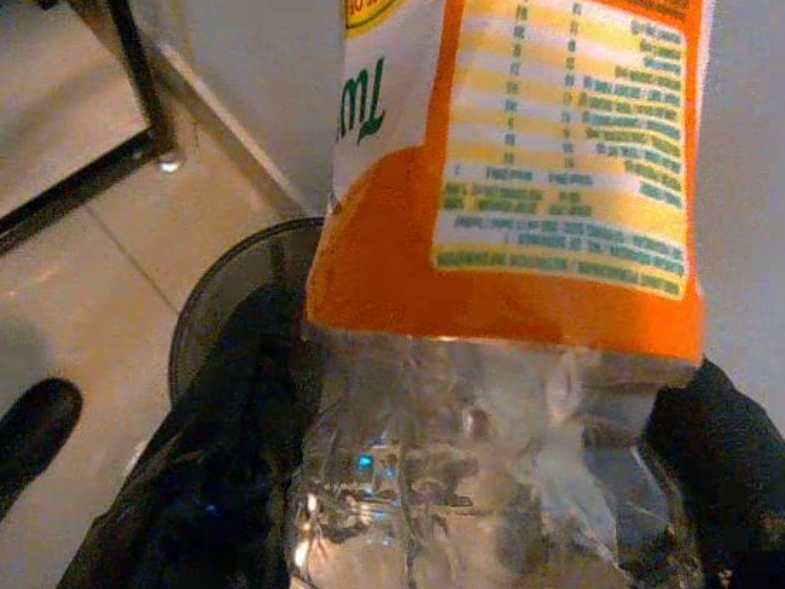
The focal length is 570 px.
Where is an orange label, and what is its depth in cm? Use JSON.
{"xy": [516, 185], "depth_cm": 5.9}
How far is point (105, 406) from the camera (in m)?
0.652
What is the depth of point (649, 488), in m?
0.068
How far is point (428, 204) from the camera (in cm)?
6.0
